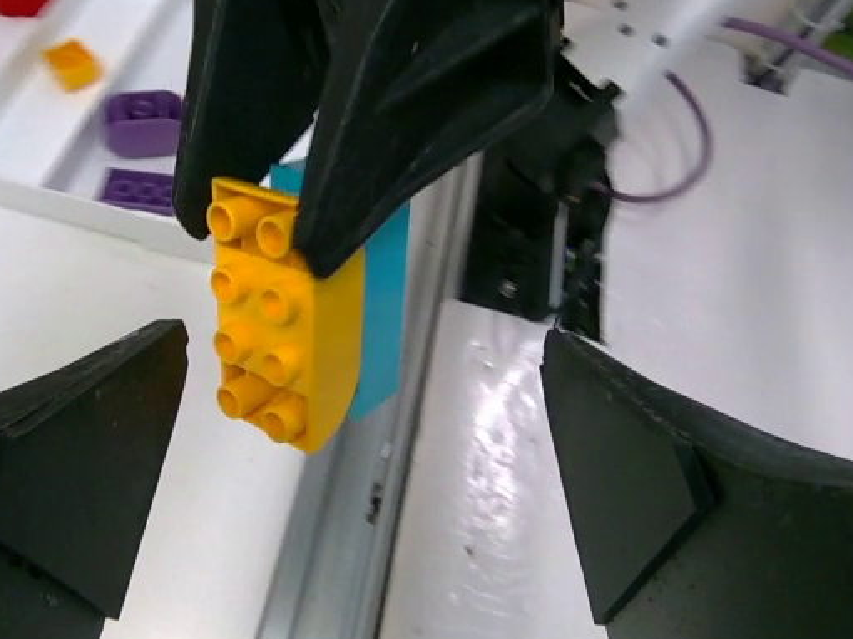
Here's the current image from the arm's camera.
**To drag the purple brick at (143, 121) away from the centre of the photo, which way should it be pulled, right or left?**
left

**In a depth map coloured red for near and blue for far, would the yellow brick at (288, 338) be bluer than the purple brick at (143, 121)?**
no

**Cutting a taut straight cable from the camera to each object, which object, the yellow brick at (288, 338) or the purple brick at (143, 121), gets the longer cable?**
the purple brick

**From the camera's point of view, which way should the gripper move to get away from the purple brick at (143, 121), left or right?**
right

